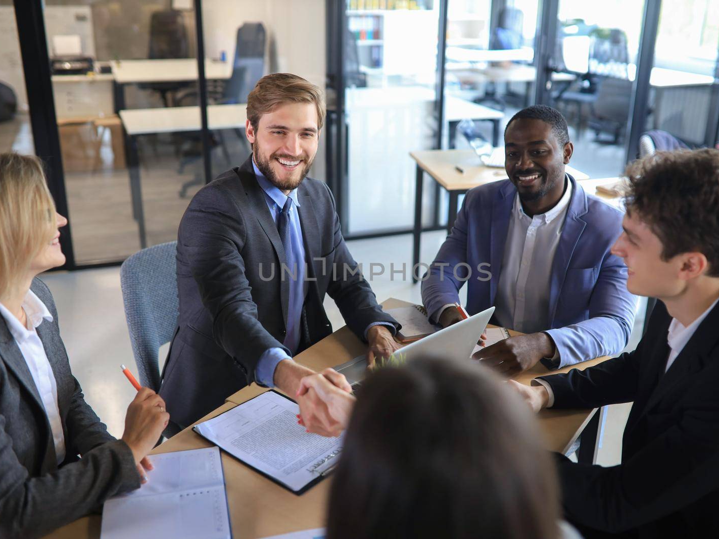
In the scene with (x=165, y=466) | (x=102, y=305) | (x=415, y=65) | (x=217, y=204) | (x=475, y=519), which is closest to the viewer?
(x=475, y=519)

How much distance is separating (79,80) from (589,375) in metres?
3.63

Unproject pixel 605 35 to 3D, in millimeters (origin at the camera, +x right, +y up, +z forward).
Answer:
(1926, 1831, 5187)

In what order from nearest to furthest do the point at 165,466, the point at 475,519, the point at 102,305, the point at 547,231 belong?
the point at 475,519 < the point at 165,466 < the point at 547,231 < the point at 102,305

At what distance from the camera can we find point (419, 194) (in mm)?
4286

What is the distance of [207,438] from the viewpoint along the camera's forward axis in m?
1.47

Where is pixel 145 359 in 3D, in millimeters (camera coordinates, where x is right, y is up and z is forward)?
(-620, -261, 1952)

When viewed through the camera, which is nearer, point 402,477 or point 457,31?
point 402,477

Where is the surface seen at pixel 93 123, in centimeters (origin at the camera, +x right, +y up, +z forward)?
(-169, 93, 428)

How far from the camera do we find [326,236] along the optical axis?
7.15 ft

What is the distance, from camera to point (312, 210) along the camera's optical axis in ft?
7.00

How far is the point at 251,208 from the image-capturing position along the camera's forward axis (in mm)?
1958

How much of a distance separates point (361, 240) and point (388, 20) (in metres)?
1.60

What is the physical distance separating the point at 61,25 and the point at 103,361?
6.64 ft

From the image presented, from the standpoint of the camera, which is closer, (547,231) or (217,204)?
(217,204)

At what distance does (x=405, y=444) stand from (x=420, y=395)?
4cm

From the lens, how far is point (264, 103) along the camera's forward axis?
2024 mm

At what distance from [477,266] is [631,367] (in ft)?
2.63

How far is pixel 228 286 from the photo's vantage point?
5.98 feet

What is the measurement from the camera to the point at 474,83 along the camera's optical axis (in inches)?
196

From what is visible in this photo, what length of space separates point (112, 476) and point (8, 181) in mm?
587

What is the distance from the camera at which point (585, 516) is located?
4.25ft
